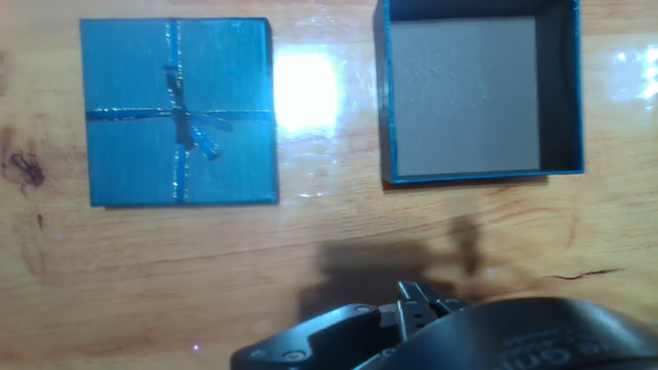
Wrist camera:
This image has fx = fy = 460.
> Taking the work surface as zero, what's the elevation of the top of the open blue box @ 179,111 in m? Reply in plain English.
Its top is 0.035 m up.
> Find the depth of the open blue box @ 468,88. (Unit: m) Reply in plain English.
Depth: 0.417 m.
